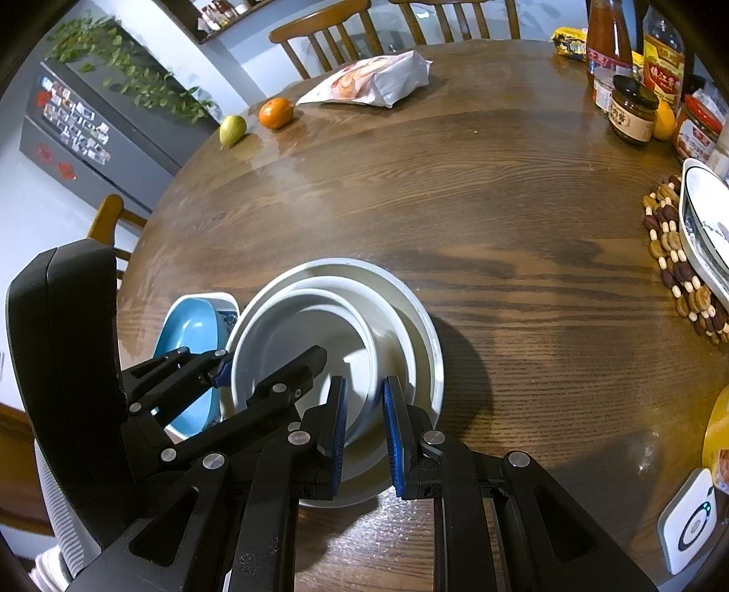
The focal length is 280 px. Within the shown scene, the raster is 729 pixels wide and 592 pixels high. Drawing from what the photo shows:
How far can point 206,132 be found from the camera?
3.685 ft

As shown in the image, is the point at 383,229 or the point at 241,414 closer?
the point at 241,414

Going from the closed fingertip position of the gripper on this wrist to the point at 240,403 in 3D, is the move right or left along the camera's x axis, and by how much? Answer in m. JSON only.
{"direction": "left", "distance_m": 0.067}

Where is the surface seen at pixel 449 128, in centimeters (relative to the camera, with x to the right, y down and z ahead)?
(9.7, -20.3, 25.1)

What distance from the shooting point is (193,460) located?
80 millimetres

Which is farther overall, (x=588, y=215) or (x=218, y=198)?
(x=218, y=198)

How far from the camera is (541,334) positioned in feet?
0.519

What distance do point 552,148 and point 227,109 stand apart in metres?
1.561

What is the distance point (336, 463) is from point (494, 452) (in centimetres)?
12.4

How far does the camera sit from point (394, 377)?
0.381 feet

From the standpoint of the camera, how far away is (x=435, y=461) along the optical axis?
71 millimetres

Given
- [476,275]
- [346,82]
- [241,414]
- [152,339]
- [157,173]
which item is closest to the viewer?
[241,414]

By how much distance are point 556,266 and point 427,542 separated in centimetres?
21.2

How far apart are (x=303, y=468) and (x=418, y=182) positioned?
0.246 metres

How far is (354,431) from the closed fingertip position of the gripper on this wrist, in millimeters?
21

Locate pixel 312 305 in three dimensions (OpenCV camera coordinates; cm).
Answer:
(-2.6, -0.3, 14.5)

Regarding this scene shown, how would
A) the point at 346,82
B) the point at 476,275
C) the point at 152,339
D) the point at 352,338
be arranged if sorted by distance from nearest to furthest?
the point at 352,338 < the point at 476,275 < the point at 346,82 < the point at 152,339

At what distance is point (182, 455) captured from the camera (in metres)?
0.079

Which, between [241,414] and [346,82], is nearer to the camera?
[241,414]

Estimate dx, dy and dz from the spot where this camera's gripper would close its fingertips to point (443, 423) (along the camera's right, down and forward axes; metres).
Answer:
(0.051, 0.035, 0.035)

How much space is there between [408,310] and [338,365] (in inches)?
2.19

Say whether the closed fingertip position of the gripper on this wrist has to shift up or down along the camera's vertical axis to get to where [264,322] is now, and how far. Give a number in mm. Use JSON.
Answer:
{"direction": "up", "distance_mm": 31}

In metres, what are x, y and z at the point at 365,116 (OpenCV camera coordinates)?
(0.005, -0.267, 0.316)

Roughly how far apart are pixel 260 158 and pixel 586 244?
1.450 ft

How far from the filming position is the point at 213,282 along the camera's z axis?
305 millimetres

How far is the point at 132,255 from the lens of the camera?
513 millimetres

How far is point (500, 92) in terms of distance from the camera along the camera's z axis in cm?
24.8
